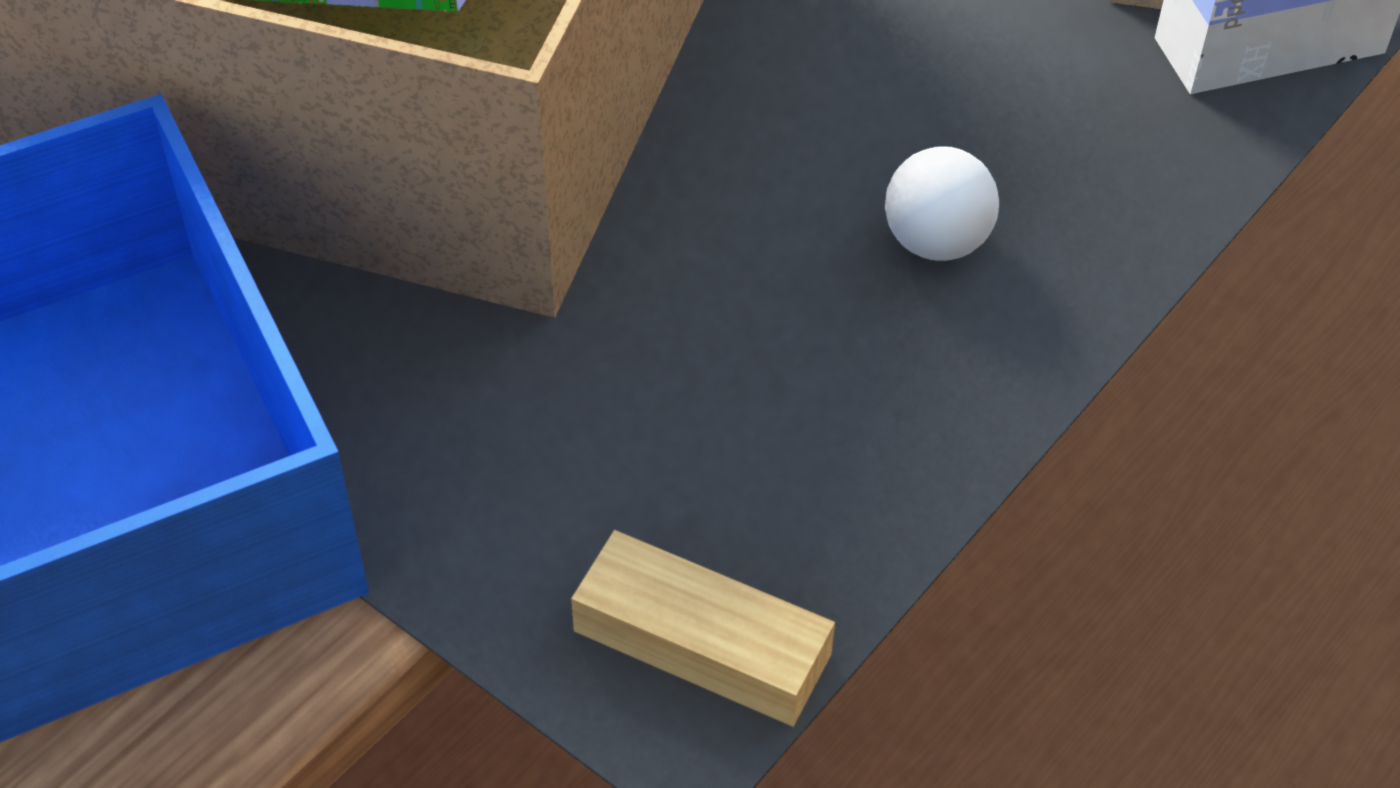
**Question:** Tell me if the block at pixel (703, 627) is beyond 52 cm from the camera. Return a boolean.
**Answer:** true

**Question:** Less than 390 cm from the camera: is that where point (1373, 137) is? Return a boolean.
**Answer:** true

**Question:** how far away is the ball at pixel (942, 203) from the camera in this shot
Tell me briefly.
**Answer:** Roughly 76.1 cm from the viewpoint.

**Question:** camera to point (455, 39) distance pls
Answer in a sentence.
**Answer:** That's 86.3 cm.

